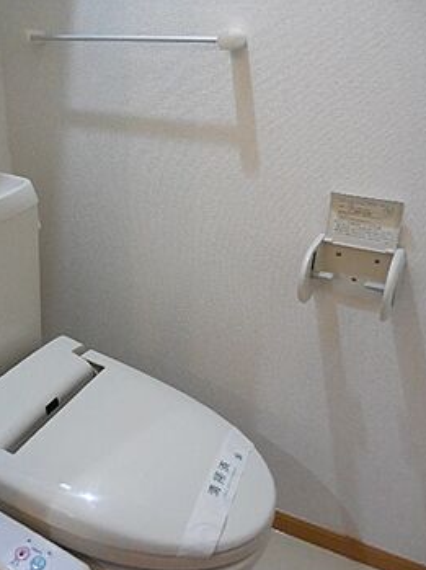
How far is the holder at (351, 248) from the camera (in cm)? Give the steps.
Edges: (374, 197), (350, 305)
True size ≈ 18.4 cm
Size in pixels = √((374 − 350)² + (305 − 197)²) = 111 px
Focal length ≈ 570 px
Depth = focal length × true size ÷ size in pixels = 570 × 18.4 ÷ 111 = 94.5 cm
